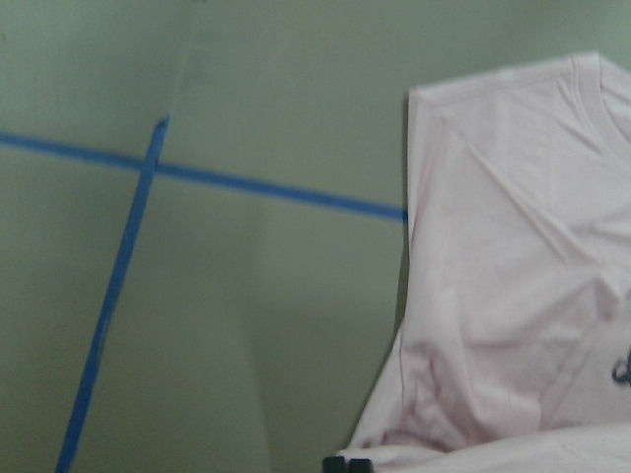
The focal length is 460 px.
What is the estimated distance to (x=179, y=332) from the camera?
1.037 feet

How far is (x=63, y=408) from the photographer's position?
30.3cm

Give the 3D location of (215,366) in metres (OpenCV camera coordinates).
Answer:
(-0.068, 0.086, 0.311)

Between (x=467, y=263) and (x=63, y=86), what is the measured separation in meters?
0.336

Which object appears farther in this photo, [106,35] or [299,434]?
[106,35]

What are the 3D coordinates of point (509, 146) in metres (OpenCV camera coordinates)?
(0.147, -0.071, 0.349)

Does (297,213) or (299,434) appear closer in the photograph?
(299,434)

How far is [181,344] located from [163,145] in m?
0.149

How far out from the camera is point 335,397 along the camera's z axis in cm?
30.7

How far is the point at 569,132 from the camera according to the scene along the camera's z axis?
35.3 centimetres

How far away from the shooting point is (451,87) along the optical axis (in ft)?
1.185

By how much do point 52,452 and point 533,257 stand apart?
35.2 cm

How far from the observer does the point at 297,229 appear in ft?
1.095

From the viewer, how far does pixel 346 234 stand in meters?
0.333

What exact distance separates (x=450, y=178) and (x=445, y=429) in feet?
0.576

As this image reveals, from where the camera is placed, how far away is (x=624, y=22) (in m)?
0.378

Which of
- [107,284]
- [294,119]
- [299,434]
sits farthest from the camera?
[294,119]

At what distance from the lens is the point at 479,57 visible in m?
0.369

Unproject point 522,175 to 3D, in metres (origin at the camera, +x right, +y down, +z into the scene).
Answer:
(0.155, -0.048, 0.344)

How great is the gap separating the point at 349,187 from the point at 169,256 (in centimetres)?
14.0

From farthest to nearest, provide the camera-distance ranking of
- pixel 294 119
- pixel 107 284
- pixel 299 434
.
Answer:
pixel 294 119
pixel 107 284
pixel 299 434

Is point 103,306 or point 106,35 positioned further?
point 106,35

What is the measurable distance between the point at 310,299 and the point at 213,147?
13.6cm
